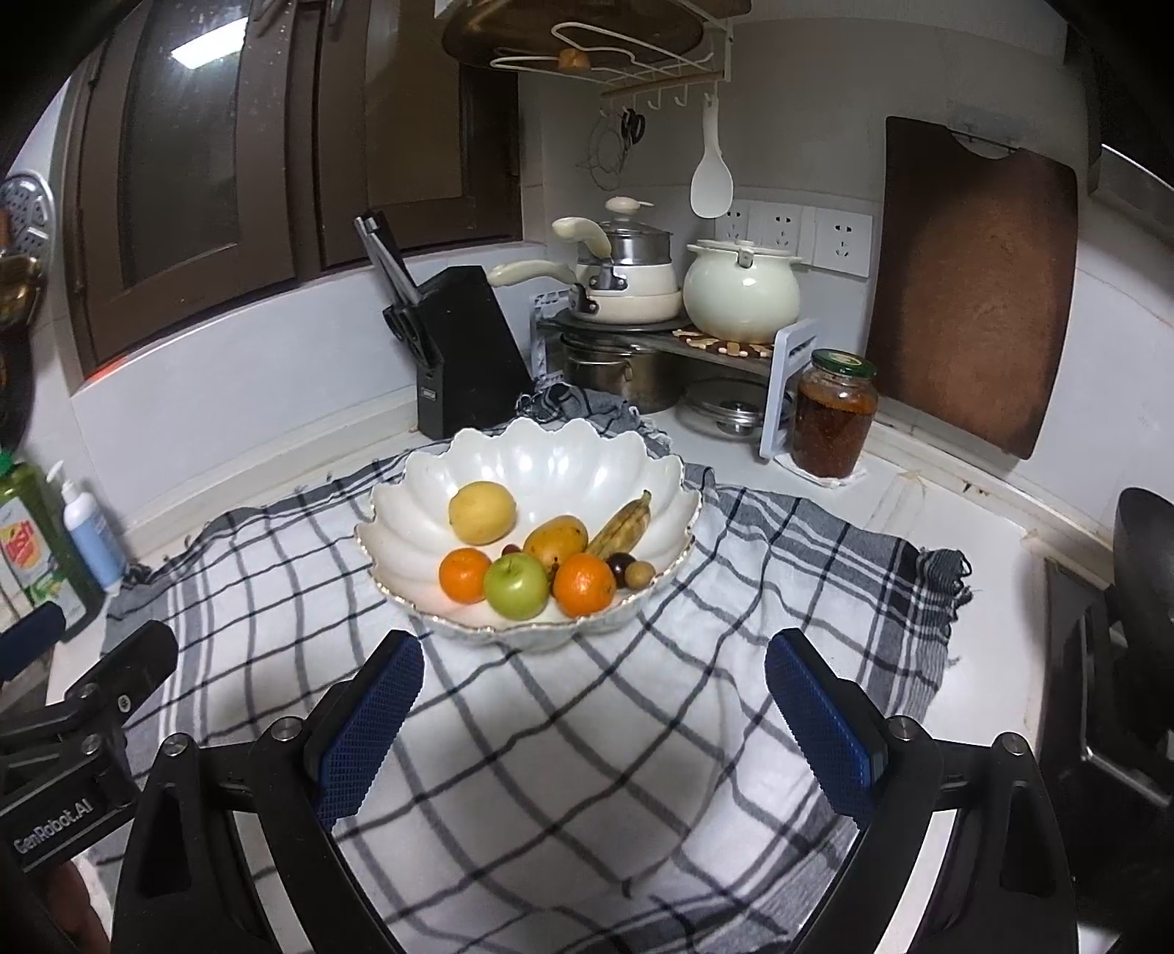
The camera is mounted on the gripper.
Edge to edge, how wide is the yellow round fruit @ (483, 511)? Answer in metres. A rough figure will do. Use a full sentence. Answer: Measured across, the yellow round fruit @ (483, 511) comes to 0.06 metres.
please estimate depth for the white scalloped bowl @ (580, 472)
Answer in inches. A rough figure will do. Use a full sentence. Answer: Relative to the camera, the white scalloped bowl @ (580, 472) sits at a depth of 19 inches.
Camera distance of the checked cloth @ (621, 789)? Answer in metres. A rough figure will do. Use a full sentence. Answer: The checked cloth @ (621, 789) has a depth from the camera of 0.23 metres.
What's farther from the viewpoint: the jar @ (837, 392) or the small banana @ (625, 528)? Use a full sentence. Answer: Comparing how far the jar @ (837, 392) and the small banana @ (625, 528) are from the camera, the farther is the jar.
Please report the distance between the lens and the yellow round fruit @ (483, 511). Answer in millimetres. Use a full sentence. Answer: From the viewpoint of this photo, the yellow round fruit @ (483, 511) is 382 millimetres away.
